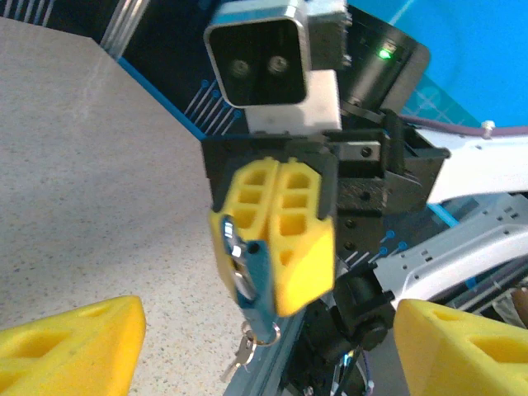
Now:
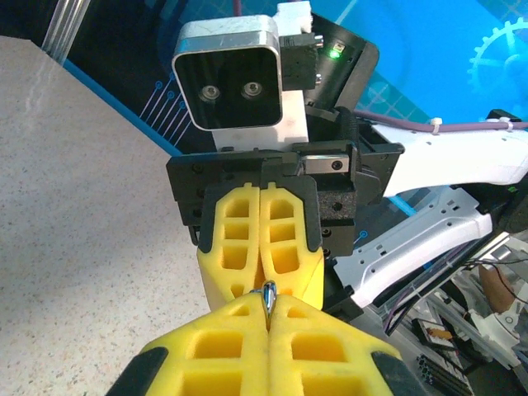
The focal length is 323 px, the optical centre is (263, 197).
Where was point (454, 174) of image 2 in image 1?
[519, 175]
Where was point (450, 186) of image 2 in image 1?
[509, 193]
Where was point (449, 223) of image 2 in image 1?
[506, 232]
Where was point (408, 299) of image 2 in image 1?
hidden
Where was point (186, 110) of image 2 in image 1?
[228, 108]
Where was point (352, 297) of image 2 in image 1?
[392, 303]
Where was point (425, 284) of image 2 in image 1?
[467, 304]
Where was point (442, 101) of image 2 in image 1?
[499, 109]
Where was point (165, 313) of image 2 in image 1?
[198, 302]
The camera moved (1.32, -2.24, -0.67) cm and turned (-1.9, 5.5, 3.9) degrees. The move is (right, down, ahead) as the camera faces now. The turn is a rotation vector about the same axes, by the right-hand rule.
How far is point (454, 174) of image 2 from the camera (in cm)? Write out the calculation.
In image 1: (519, 175)
Lens distortion: small
Corrected for the turn = (519, 175) rotated by (1.9, -5.5, -3.9) degrees = (470, 151)
Disparity in y = 151 - 174 = -23 px
Pixels from centre = 151 - 197 = -46 px
Depth = (focal length × move down - pixels from centre × move ahead) / disparity = (323 × (-2.24) - (-46) × (-0.67)) / (-23) = (-723.52 - 30.82) / (-23) = -754.34 / (-23) = 32.8 cm
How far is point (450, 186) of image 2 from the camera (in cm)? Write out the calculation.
In image 1: (509, 193)
Lens distortion: small
Corrected for the turn = (509, 193) rotated by (1.9, -5.5, -3.9) degrees = (462, 168)
Disparity in y = 168 - 186 = -18 px
Pixels from centre = 168 - 197 = -29 px
Depth = (focal length × move down - pixels from centre × move ahead) / disparity = (323 × (-2.24) - (-29) × (-0.67)) / (-18) = (-723.52 - 19.43) / (-18) = -742.95 / (-18) = 41.3 cm
